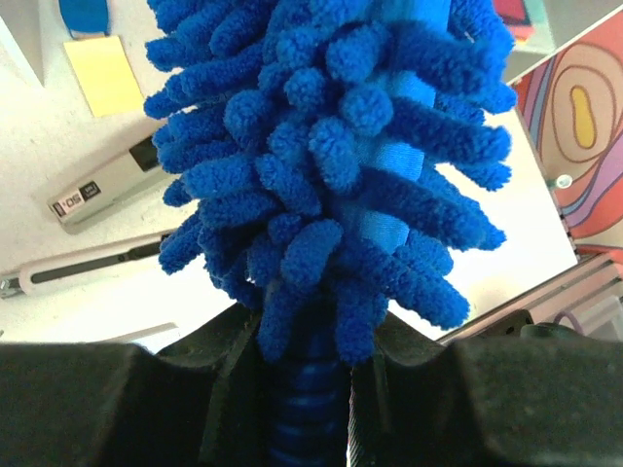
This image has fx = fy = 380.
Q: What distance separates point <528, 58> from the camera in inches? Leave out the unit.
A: 19.3
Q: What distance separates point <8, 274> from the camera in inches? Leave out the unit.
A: 12.8
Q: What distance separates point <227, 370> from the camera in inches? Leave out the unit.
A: 2.4
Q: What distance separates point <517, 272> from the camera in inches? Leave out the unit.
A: 20.9
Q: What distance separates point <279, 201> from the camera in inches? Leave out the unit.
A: 3.3
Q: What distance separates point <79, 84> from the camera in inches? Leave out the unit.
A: 14.9
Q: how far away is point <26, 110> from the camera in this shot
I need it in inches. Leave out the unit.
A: 14.2
